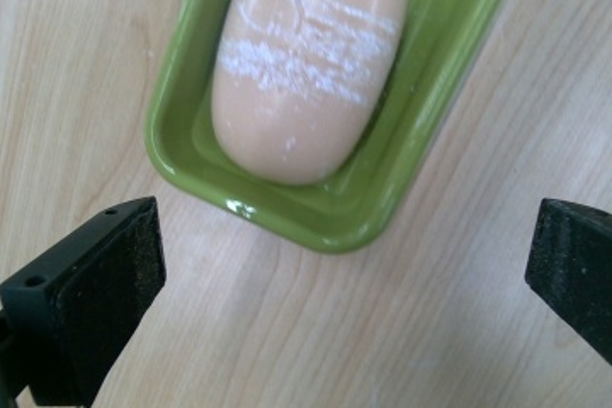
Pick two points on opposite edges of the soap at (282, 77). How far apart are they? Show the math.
True size ≈ 5.5 cm
Edges: (216, 62), (375, 99)
Size in pixels = √((375 - 216)² + (99 - 62)²) = 163 px
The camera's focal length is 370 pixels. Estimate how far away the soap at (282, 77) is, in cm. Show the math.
Depth = focal length × true size / size in pixels = 370 × 5.5 / 163 = 12.5 cm
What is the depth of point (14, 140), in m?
0.178
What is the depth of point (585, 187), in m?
0.147
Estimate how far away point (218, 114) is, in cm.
12.8
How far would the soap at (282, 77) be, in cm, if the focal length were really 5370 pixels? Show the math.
Depth = focal length × true size / size in pixels = 5370 × 5.5 / 163 = 181.2 cm
